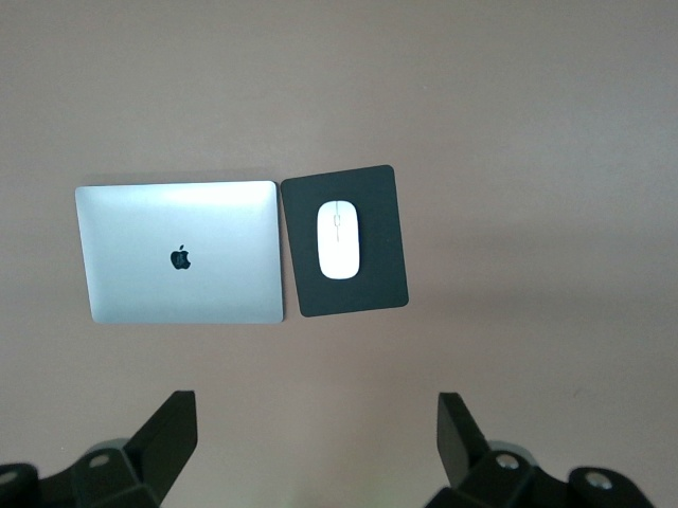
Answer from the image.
In this picture, how far from the camera is the mouse at (339, 239)? I need it in millimeters.
579
What's the distance from my viewpoint to pixel (88, 374)? I need it in millimeters.
663
How far does the camera sit from pixel (130, 207)? I need it in millimeters.
605
How long would a straight line from pixel (377, 406) to the mouse at (339, 239) be? I need it in millimeters.
275
Could you estimate how far pixel (451, 162) is from the camera? I need it in millimeters.
577
What's the z-distance of pixel (407, 315) from the camera? I need it in millimeters.
618
Where along the depth axis is pixel (377, 406), counting from the camera? I need it in millimeters.
645
Next, the distance between pixel (596, 108) and pixel (407, 315). I need it in millimeters.
388
